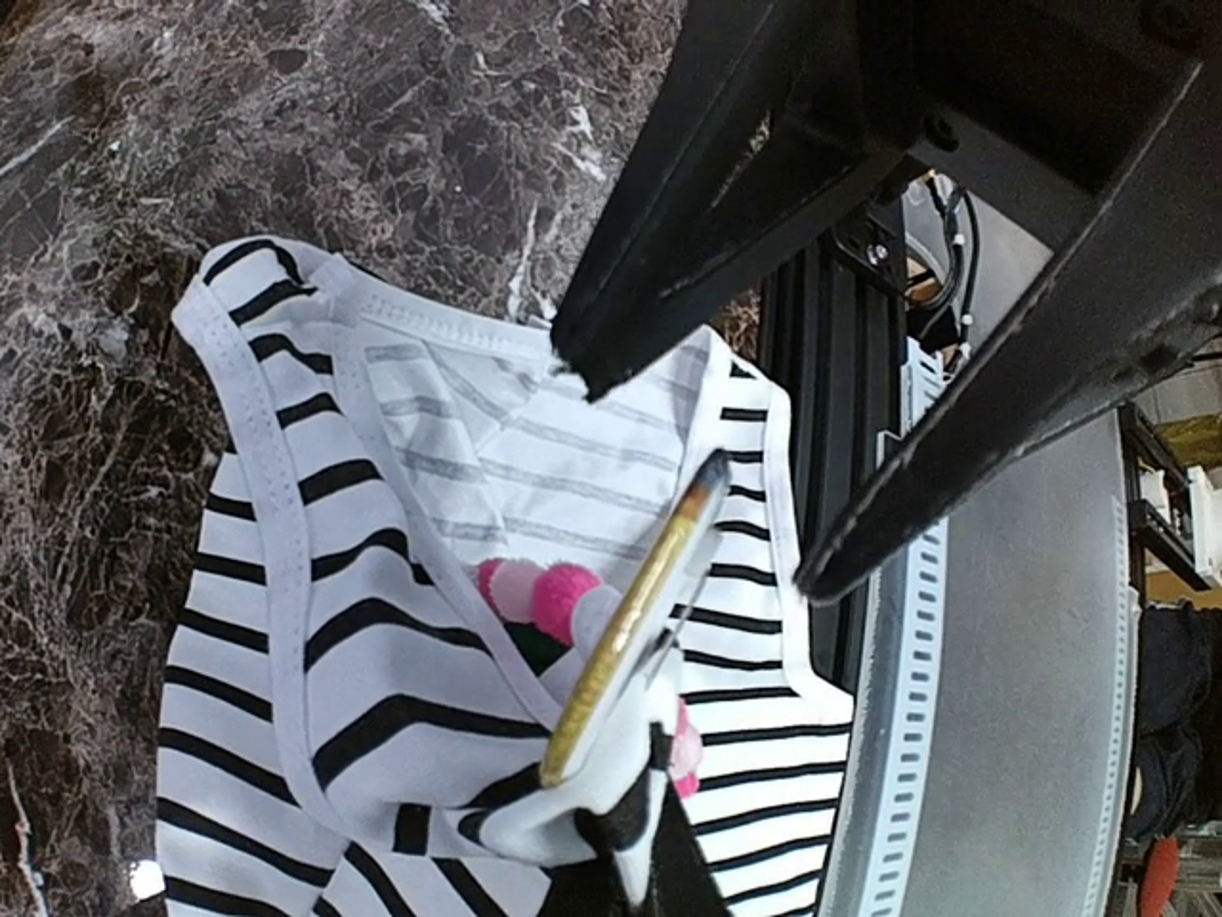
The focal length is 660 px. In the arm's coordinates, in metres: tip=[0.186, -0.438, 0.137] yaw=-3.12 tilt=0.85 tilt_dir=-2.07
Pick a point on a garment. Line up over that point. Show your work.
Garment: pixel (270, 782)
Going straight down, the gripper lands at: (435, 722)
Error right in the image ≈ -0.052 m
Error up in the image ≈ -0.016 m
Image right, in the arm's axes = (cos(yaw), sin(yaw)) = (cos(-3.12), sin(-3.12)) = (-1.000, -0.022)
Image up, in the arm's axes = (-sin(yaw), cos(yaw)) = (0.022, -1.000)
Move = error right * image right + error up * image up = -0.052 * (-1.000, -0.022) + (-0.016) * (0.022, -1.000) = (0.052, 0.017) m
New position = tip + move = (0.186, -0.438) + (0.052, 0.017) = (0.238, -0.421) m
Distance to move = sqrt(0.052^2 + 0.017^2) = 0.055 m
Lined up before moving (within 0.02 m)? 0.055 >= 0.02, so no
